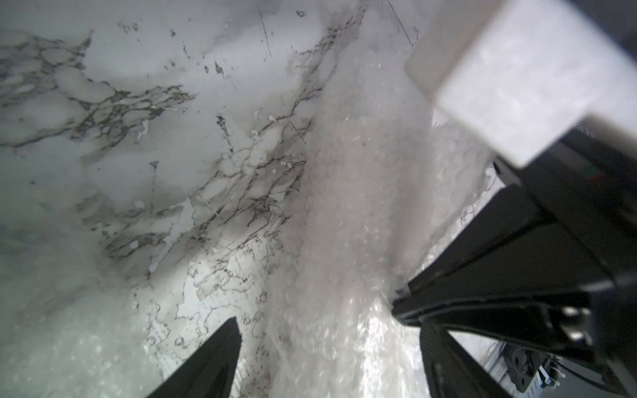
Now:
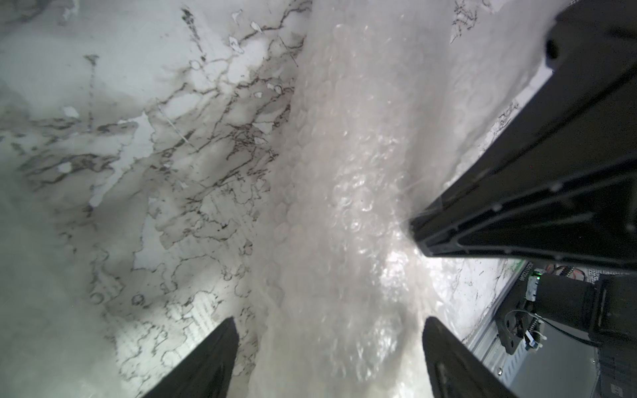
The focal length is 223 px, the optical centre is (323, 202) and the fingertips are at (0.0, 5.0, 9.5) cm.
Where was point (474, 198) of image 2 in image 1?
[431, 293]
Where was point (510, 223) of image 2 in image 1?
[462, 312]
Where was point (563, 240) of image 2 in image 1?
[504, 328]
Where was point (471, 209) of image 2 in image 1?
[429, 301]
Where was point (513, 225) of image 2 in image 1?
[464, 313]
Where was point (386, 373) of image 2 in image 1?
out of view
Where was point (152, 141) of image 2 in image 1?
[193, 218]
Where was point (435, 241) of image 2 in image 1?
[407, 317]
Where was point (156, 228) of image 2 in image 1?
[194, 285]
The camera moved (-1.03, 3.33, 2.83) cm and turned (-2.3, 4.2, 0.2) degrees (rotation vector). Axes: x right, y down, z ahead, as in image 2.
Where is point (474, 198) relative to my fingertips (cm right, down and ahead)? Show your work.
In image 1: (431, 293)
Lens distortion: small, but non-square pixels can throw off triangulation
Estimated depth ≈ 7.8 cm
Right of the camera = (x − centre x) × depth / focal length = (474 − 323) × 7.8 / 223 = 5.3 cm
Down from the camera = (y − centre y) × depth / focal length = (198 − 202) × 7.8 / 223 = -0.1 cm
Offset = (right, down, depth) − fingertips = (5.3, -0.1, 7.8) − (0.0, 5.0, 9.5) = (5.3, -5.1, -1.7) cm
Would closing now pinch that exact spot? no
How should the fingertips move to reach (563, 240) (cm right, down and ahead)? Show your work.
In image 1: (504, 328)
Lens distortion: small
With the camera's turn undone = (504, 328) rotated by (2.3, -4.2, -0.2) degrees = (475, 310)
Parallax in x = 475 − 563 = -88 px
Pixels from centre = 475 − 323 = 152 px
Depth = (focal length × move right − pixels from centre × move ahead) / parallax = (223 × (-1.03) − 152 × 2.83) / (-88) = (-229.69 − 430.16) / (-88) = -659.85 / (-88) = 7.5 cm
Right of the camera = (x − centre x) × depth / focal length = (563 − 323) × 7.5 / 223 = 8.1 cm
Down from the camera = (y − centre y) × depth / focal length = (240 − 202) × 7.5 / 223 = 1.3 cm
Offset = (right, down, depth) − fingertips = (8.1, 1.3, 7.5) − (0.0, 5.0, 9.5) = (8.1, -3.7, -2.0) cm
Would closing now pinch that exact spot? no
